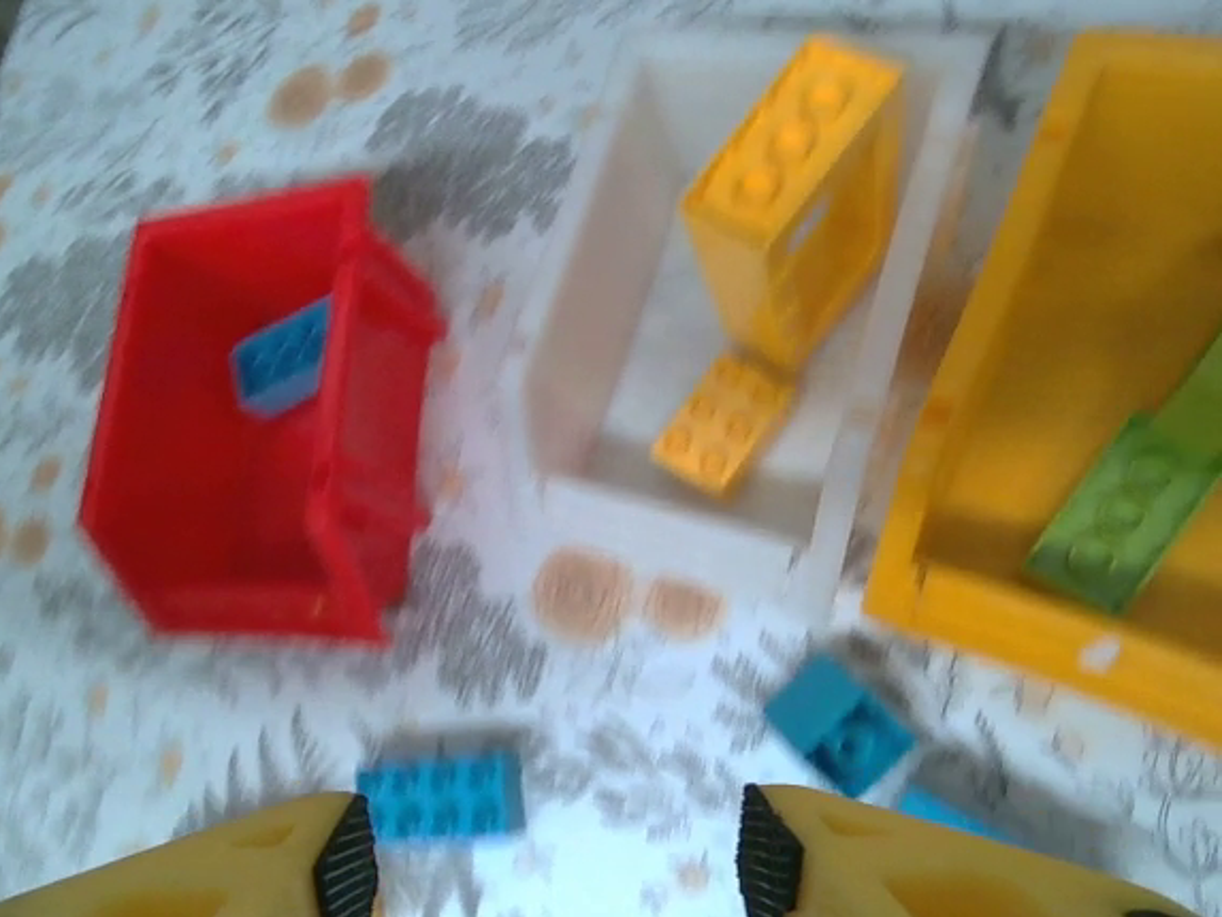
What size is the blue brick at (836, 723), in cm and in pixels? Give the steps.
Real span ≈ 4.1 cm
Endpoints: (790, 680), (886, 771)
Span in pixels = √((886 - 790)² + (771 - 680)²) = 132 px
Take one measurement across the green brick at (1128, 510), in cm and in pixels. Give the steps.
Real span ≈ 5.8 cm
Endpoints: (1069, 594), (1176, 442)
Span in pixels = √((1176 - 1069)² + (594 - 442)²) = 186 px
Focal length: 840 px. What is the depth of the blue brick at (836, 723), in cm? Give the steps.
Distance = focal length × real span / span in pixels = 840 × 4.1 / 132 = 26.1 cm
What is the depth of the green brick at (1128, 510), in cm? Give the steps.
Distance = focal length × real span / span in pixels = 840 × 5.8 / 186 = 26.2 cm
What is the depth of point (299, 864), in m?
0.072
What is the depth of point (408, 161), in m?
0.419
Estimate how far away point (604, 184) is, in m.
0.291
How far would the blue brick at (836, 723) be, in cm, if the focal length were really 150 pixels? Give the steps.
Distance = focal length × real span / span in pixels = 150 × 4.1 / 132 = 4.7 cm
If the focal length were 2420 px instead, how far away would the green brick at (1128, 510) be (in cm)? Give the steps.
Distance = focal length × real span / span in pixels = 2420 × 5.8 / 186 = 75.5 cm
